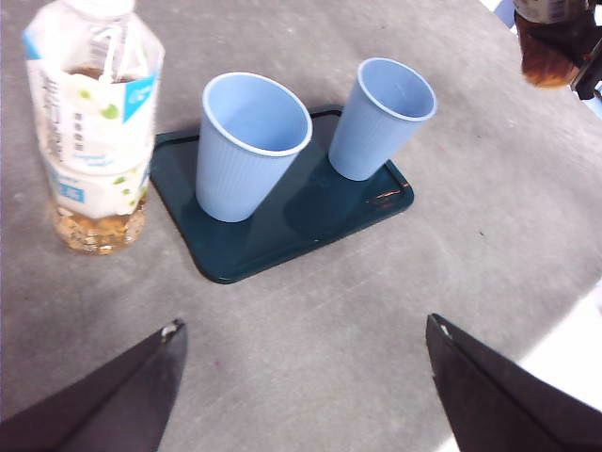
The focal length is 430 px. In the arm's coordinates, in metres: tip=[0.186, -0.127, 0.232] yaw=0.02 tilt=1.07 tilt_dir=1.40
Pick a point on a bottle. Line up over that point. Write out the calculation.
Bottle: at (95, 60)
Going straight down, the gripper lands: below the image
Offset right in the image ≈ -0.098 m
Offset up in the image ≈ 0.138 m
Image right, in the arm's axes = (cos(yaw), sin(yaw)) = (cos(0.02), sin(0.02)) = (1.000, 0.020)
Image up, in the arm's axes = (-sin(yaw), cos(yaw)) = (-0.020, 1.000)
Move = offset right · image right + offset up · image up = -0.098 · (1.000, 0.020) + 0.138 · (-0.020, 1.000) = (-0.101, 0.136) m
Target = tip + move = (0.186, -0.127) + (-0.101, 0.136) = (0.085, 0.009) m
Distance to move = √((-0.101)² + 0.136²) = 0.169 m
Lined up before moving (within 0.02 m)? 0.169 ≥ 0.02, so no
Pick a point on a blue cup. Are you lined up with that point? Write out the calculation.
Blue cup: at (364, 138)
Going straight down, the gripper lands: below the image
Offset right in the image ≈ 0.104 m
Offset up in the image ≈ 0.278 m
Image right, in the arm's axes = (cos(yaw), sin(yaw)) = (cos(0.02), sin(0.02)) = (1.000, 0.020)
Image up, in the arm's axes = (-sin(yaw), cos(yaw)) = (-0.020, 1.000)
Move = offset right · image right + offset up · image up = 0.104 · (1.000, 0.020) + 0.278 · (-0.020, 1.000) = (0.098, 0.280) m
Target = tip + move = (0.186, -0.127) + (0.098, 0.280) = (0.284, 0.153) m
Distance to move = √(0.098² + 0.280²) = 0.297 m
Lined up (within 0.02 m)? 0.297 ≥ 0.02, so no
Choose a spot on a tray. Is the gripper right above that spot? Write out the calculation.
Tray: at (314, 207)
Going straight down, the gripper lands: below the image
Offset right in the image ≈ 0.072 m
Offset up in the image ≈ 0.235 m
Image right, in the arm's axes = (cos(yaw), sin(yaw)) = (cos(0.02), sin(0.02)) = (1.000, 0.020)
Image up, in the arm's axes = (-sin(yaw), cos(yaw)) = (-0.020, 1.000)
Move = offset right · image right + offset up · image up = 0.072 · (1.000, 0.020) + 0.235 · (-0.020, 1.000) = (0.067, 0.236) m
Target = tip + move = (0.186, -0.127) + (0.067, 0.236) = (0.253, 0.109) m
Distance to move = √(0.067² + 0.236²) = 0.245 m
Lined up (within 0.02 m)? 0.245 ≥ 0.02, so no
